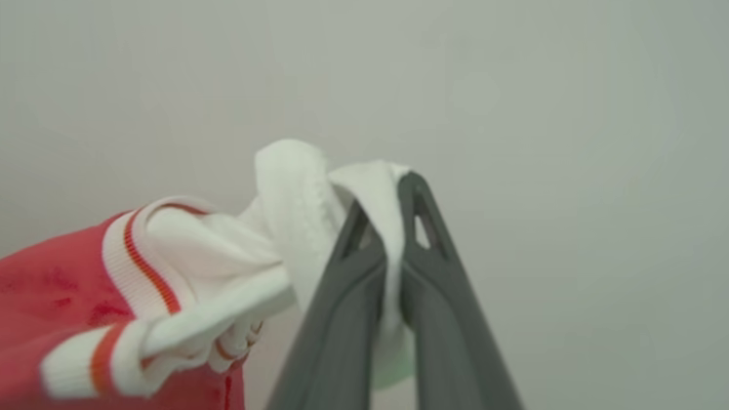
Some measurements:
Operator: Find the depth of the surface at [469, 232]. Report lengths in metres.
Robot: 0.351 metres
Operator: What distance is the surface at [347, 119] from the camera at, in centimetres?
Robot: 33.0 centimetres
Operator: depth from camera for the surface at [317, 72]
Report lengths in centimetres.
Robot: 32.0 centimetres
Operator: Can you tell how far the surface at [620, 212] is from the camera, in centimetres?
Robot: 33.3 centimetres
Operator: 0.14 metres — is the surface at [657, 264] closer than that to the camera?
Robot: no
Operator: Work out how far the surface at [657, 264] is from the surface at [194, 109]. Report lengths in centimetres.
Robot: 35.5 centimetres
